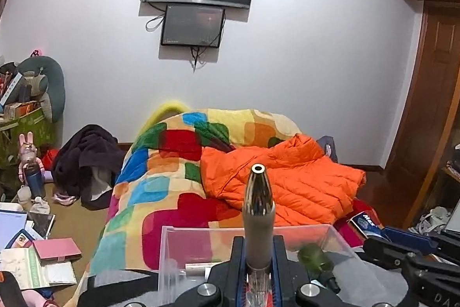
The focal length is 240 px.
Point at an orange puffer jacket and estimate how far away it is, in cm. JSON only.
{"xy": [312, 188], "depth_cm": 65.6}
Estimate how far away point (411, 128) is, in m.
2.045
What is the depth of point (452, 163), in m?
1.237
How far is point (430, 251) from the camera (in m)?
0.171
